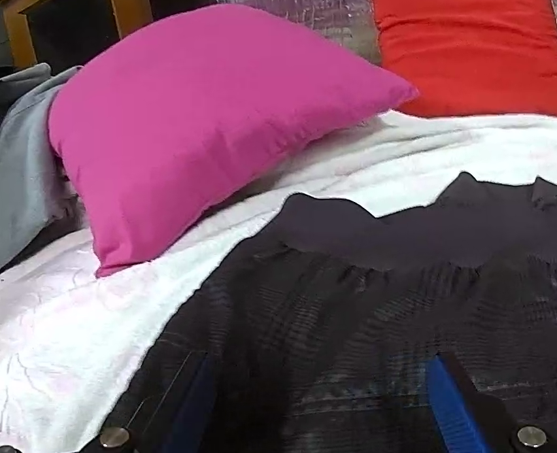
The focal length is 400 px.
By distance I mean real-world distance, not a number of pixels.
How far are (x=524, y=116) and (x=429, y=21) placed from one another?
295 millimetres

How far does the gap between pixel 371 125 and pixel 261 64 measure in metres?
0.171

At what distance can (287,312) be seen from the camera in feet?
0.761

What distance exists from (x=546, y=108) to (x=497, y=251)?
0.549 meters

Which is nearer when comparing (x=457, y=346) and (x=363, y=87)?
(x=457, y=346)

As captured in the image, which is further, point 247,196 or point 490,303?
point 247,196

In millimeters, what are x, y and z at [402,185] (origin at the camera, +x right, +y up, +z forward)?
(133, 45, 419)

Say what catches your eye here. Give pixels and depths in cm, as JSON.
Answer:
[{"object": "dark checked shiny garment", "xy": [515, 329], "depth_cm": 17.1}, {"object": "white blanket", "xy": [12, 362], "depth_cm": 30.8}]

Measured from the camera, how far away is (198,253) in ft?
1.270

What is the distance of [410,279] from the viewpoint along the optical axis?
23.4 centimetres

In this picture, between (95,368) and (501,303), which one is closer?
(501,303)

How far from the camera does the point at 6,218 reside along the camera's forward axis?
1.500 ft

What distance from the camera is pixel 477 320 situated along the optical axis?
0.605 ft

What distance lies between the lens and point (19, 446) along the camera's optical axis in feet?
0.740

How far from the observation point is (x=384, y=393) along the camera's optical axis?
0.170 meters

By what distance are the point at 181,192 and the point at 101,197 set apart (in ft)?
0.308

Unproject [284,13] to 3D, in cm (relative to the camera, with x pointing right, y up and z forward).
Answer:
(0.4, 51.5, 87.4)

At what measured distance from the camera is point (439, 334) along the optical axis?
0.187m
